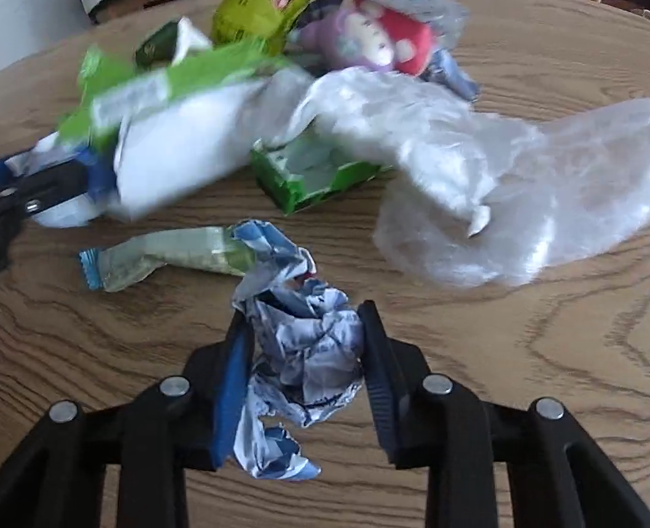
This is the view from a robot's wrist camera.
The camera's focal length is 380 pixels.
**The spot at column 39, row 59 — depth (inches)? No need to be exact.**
15

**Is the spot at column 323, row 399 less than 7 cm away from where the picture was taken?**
No.

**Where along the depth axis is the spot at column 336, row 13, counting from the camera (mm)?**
179

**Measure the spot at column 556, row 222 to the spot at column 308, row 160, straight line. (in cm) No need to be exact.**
11

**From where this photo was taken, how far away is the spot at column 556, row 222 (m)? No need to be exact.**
0.14

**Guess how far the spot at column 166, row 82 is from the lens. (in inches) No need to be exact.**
6

